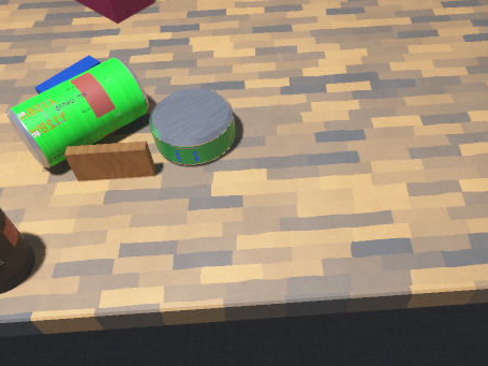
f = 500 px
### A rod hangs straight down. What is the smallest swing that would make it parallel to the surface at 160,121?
90°.

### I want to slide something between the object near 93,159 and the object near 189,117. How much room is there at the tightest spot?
13 mm.

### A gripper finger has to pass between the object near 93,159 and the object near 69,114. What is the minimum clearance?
9 mm.

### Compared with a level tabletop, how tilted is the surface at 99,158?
89°.

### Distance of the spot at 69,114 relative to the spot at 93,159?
50 mm.

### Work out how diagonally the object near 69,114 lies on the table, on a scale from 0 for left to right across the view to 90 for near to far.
40°.

